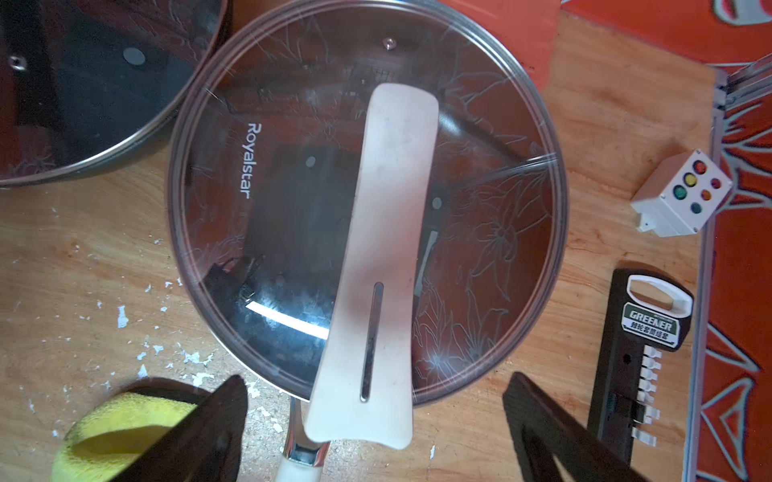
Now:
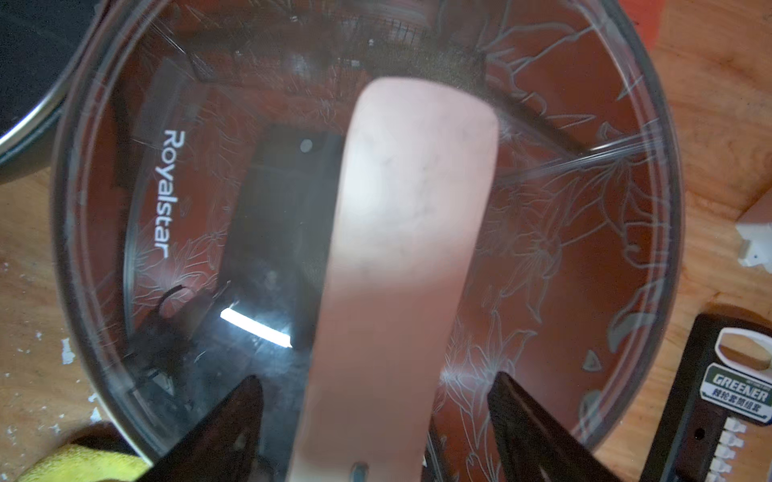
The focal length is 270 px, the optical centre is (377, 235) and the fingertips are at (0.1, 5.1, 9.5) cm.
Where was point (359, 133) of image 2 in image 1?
[374, 106]
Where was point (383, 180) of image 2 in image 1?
[385, 127]
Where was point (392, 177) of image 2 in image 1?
[390, 125]
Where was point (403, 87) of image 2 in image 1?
[393, 91]
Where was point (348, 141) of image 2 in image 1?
[367, 115]
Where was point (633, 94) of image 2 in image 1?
[538, 119]
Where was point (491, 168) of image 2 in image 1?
[438, 127]
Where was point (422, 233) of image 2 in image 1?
[406, 151]
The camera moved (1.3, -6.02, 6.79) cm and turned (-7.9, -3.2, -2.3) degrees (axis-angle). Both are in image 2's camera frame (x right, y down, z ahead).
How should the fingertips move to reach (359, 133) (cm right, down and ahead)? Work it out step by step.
In image 1: (374, 106)
Lens distortion: small, but non-square pixels can throw off triangulation
Depth ≈ 7.6 cm
Right of the camera ≈ -0.5 cm
Down from the camera ≈ -2.7 cm
Offset = (right, down, depth) − fingertips = (-0.5, -2.7, 7.6) − (0.1, 5.1, 9.5) = (-0.6, -7.8, -1.9) cm
If I closed now, would that point be between the fingertips? no
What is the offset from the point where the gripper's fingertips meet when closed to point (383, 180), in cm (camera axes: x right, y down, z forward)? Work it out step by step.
In image 1: (385, 127)
Lens distortion: small, but non-square pixels can throw off triangulation
Depth ≈ 7.5 cm
Right of the camera = (x − centre x) × depth / focal length = (383 − 377) × 7.5 / 270 = 0.2 cm
Down from the camera = (y − centre y) × depth / focal length = (180 − 235) × 7.5 / 270 = -1.5 cm
Offset = (right, down, depth) − fingertips = (0.2, -1.5, 7.5) − (0.1, 5.1, 9.5) = (0.1, -6.6, -2.0) cm
If I closed now, would that point be between the fingertips? no
